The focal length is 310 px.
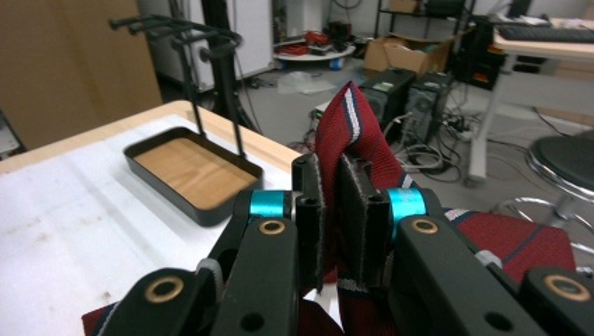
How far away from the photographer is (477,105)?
7.218ft

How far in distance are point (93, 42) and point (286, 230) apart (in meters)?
1.912

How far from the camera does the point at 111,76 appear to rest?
1.668m

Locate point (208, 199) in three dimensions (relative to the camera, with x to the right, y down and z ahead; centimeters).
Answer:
(-10.5, 3.7, 36.3)

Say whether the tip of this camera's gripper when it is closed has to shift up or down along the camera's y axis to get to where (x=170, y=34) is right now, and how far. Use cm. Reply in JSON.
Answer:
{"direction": "up", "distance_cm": 14.7}

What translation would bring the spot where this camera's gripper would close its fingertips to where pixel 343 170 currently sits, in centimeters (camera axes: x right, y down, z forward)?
(0.6, -0.8, -1.5)

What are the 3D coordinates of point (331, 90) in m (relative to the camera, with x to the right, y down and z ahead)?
(0.283, -0.627, 2.433)

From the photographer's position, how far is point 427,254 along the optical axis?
60mm

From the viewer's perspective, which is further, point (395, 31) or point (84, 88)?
point (395, 31)

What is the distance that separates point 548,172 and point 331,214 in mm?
1001

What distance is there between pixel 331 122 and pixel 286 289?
0.075m

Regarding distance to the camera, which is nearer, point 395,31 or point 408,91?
point 408,91

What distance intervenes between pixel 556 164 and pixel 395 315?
40.10 inches

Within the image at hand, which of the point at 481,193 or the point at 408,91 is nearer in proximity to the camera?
the point at 481,193

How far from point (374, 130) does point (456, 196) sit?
4.785 feet

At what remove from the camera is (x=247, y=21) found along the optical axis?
2.134 metres

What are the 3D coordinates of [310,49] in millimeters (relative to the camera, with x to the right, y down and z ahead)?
(133, -1102, 2811)

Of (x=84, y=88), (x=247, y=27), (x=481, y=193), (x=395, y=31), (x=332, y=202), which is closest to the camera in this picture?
(x=332, y=202)

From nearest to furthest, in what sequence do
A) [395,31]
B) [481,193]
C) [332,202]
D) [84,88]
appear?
1. [332,202]
2. [481,193]
3. [84,88]
4. [395,31]

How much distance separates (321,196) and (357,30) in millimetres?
3531

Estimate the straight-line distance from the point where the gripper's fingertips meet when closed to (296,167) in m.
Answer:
0.017

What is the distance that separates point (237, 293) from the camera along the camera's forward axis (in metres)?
0.052

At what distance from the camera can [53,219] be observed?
1.171 ft

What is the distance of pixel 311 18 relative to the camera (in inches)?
114.45

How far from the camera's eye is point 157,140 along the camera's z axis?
0.462m

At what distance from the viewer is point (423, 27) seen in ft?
9.492

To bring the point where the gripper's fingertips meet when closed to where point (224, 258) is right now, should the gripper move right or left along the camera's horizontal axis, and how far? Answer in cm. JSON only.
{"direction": "left", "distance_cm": 2.6}
